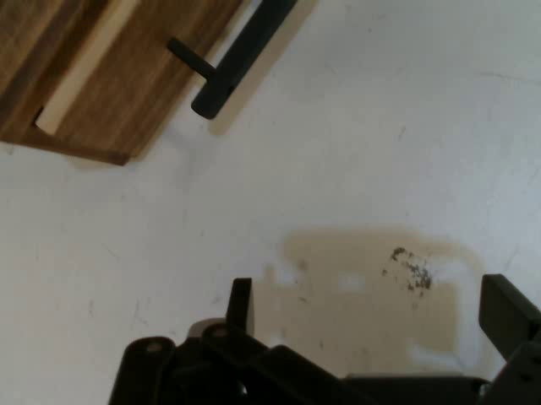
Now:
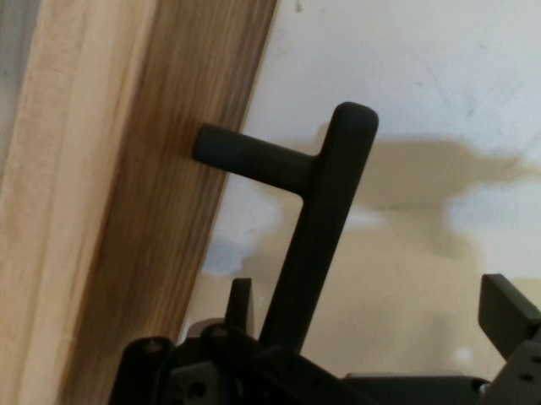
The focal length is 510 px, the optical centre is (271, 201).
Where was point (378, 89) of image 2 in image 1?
[511, 0]
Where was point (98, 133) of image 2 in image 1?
out of view
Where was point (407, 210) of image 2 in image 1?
[504, 75]
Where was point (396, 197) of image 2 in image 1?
[500, 65]
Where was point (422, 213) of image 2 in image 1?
[513, 79]
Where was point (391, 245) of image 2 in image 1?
[487, 95]
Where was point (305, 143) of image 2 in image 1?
[455, 19]
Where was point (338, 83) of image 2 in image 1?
out of view
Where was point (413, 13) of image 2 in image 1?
out of view
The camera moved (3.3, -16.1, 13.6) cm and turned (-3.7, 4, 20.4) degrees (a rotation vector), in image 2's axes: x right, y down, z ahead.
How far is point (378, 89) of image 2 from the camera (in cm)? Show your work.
Same point in image 1: (511, 0)
Lens distortion: small
With the camera's turn undone = (511, 0) rotated by (3.7, -4, -20.4) degrees = (386, -99)
Shift in y = -99 - 89 = -188 px
Pixels from centre = -99 - 201 = -300 px
Depth = (focal length × move down - pixels from centre × move ahead) / shift = (510 × (-16.1) - (-300) × 13.6) / (-188) = (-8211 - (-4080)) / (-188) = -4131 / (-188) = 22.0 cm
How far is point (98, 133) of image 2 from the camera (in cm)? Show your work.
Same point in image 1: out of view, so can't triangulate
Depth ≈ 12.6 cm
